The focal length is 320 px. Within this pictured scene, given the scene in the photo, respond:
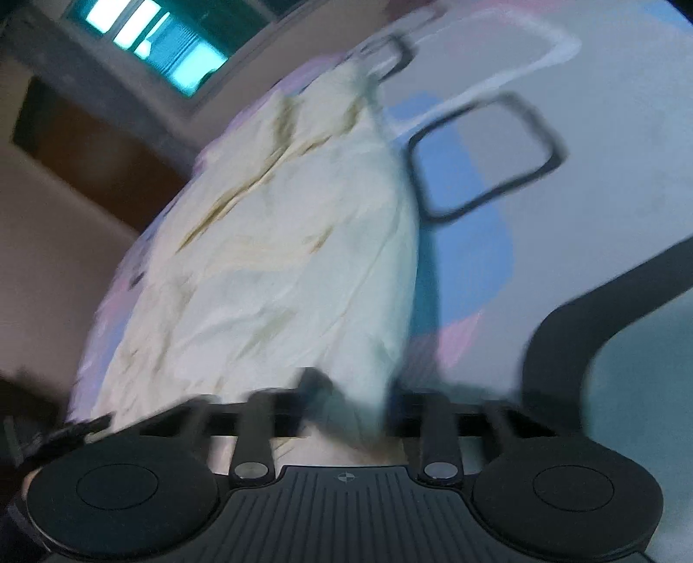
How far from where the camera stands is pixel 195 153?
1872 millimetres

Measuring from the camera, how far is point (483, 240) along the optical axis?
6.90 inches

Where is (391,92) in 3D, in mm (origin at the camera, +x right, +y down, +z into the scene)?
(63, -251, 338)

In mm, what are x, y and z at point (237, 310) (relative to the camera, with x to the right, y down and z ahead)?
(-80, 11, 244)

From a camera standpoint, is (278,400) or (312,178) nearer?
(278,400)

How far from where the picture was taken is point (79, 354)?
5.777 ft

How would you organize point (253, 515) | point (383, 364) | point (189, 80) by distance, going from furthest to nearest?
1. point (189, 80)
2. point (383, 364)
3. point (253, 515)

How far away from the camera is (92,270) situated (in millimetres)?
2063

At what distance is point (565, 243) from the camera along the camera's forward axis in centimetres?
14.0

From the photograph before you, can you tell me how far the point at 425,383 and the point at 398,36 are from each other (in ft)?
1.996

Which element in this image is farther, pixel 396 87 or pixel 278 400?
pixel 396 87

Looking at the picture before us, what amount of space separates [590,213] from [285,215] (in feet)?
0.805

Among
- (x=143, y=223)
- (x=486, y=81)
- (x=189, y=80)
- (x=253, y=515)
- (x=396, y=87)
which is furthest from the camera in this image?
(x=143, y=223)

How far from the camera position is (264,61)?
5.036 feet

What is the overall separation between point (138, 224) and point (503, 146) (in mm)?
2820

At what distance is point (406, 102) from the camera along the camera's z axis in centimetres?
30.2

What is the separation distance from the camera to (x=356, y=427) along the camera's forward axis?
11.9 cm

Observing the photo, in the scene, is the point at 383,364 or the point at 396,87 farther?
the point at 396,87

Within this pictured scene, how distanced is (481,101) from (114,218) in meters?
2.885

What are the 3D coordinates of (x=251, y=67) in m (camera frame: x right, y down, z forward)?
(-0.544, -1.398, 1.555)

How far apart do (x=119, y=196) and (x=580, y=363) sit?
9.223ft

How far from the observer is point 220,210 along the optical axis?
0.387 meters

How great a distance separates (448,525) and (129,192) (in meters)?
2.724
